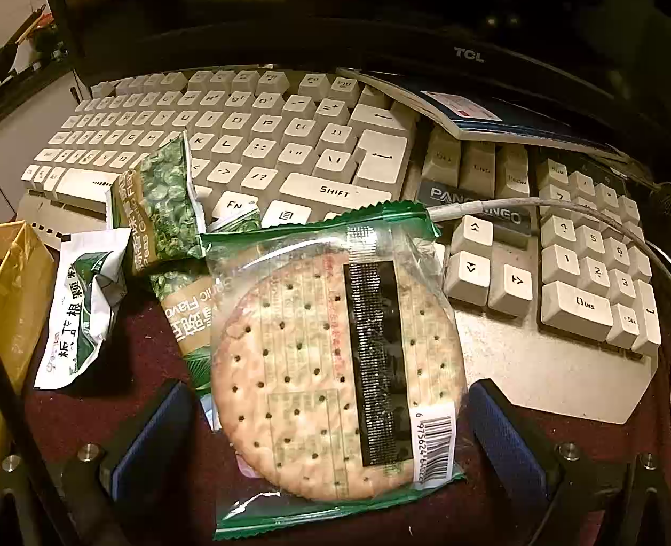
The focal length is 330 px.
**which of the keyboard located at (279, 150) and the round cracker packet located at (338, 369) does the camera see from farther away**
the keyboard

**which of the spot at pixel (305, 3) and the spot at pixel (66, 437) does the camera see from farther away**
the spot at pixel (305, 3)

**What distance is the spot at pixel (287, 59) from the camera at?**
roughly 18.2 cm

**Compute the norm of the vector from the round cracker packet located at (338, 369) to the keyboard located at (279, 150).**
roughly 10.8 cm

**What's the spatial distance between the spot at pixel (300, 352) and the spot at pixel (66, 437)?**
roughly 11.0 cm

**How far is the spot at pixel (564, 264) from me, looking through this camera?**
roughly 11.1 cm

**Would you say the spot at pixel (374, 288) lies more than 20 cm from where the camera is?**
no

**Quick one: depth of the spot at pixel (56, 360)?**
roughly 10.3 cm

